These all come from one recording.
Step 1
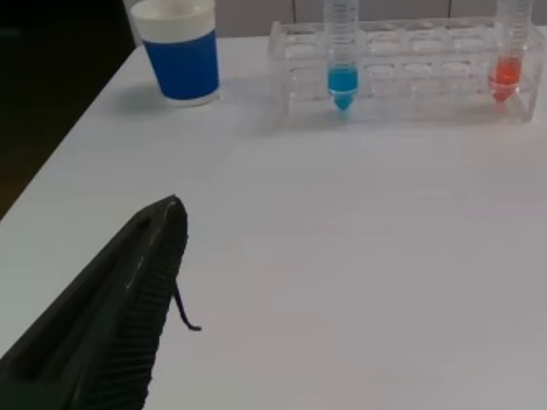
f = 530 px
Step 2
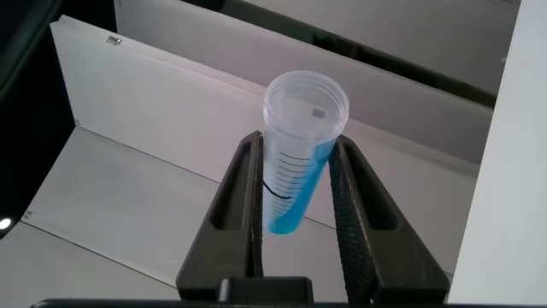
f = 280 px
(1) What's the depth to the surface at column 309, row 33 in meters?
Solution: 1.37
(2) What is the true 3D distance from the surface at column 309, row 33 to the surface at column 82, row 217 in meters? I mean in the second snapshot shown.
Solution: 1.28
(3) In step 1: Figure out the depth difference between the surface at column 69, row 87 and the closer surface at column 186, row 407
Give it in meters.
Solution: 2.19
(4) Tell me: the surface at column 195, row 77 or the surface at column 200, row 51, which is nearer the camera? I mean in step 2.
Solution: surface at column 195, row 77
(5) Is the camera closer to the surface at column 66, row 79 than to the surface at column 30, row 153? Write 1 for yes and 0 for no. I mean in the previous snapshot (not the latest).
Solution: 0
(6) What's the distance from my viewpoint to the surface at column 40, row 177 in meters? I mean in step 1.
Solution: 0.47
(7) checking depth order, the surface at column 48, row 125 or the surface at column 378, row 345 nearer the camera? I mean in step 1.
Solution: surface at column 378, row 345
